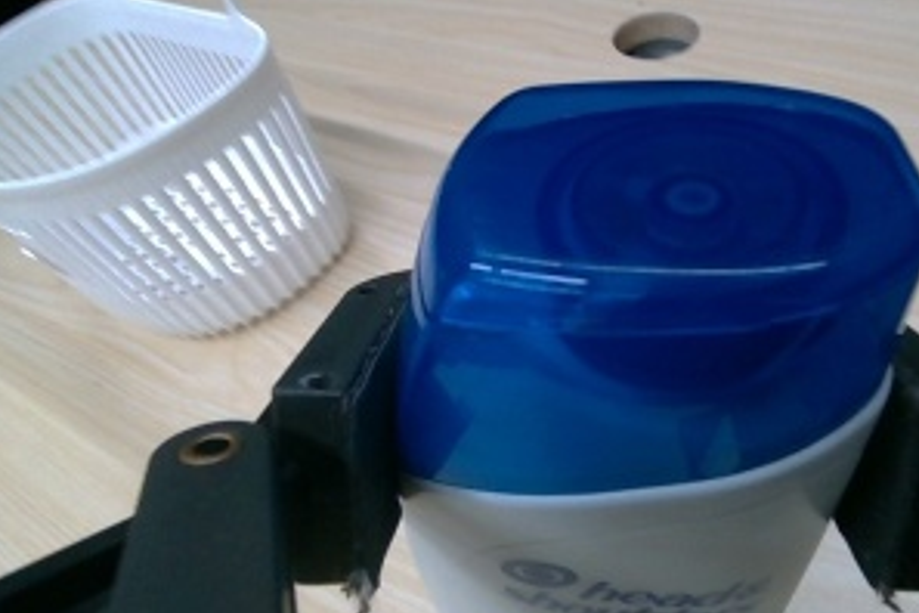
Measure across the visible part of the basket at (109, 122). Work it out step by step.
True size ≈ 18.1 cm
Opposite edges: (22, 15), (328, 262)
Apparent size = √((328 - 22)² + (262 - 15)²) = 393 px
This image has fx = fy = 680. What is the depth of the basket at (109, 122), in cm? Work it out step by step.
Depth = focal length · true size / apparent size = 680 · 18.1 / 393 = 31.3 cm
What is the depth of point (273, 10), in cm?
49.1
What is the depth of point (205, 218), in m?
0.250
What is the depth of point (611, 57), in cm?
37.7
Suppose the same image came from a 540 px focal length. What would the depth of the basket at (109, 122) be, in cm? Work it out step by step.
Depth = focal length · true size / apparent size = 540 · 18.1 / 393 = 24.9 cm
